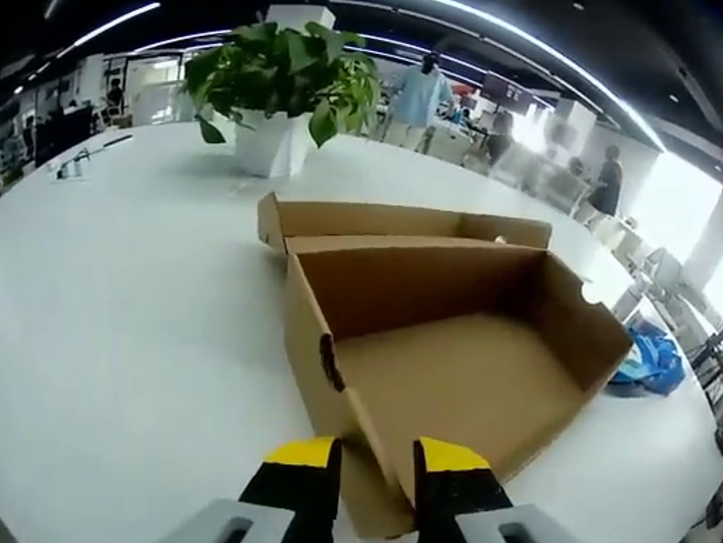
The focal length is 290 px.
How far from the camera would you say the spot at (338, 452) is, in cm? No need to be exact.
9 cm.
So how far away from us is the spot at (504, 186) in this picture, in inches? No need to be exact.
38 in.
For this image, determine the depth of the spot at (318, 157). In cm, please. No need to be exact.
66 cm.
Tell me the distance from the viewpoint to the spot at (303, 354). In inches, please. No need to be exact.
6 in.
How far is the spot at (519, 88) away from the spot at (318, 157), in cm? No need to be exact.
301 cm.
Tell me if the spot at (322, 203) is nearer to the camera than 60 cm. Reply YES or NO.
YES.
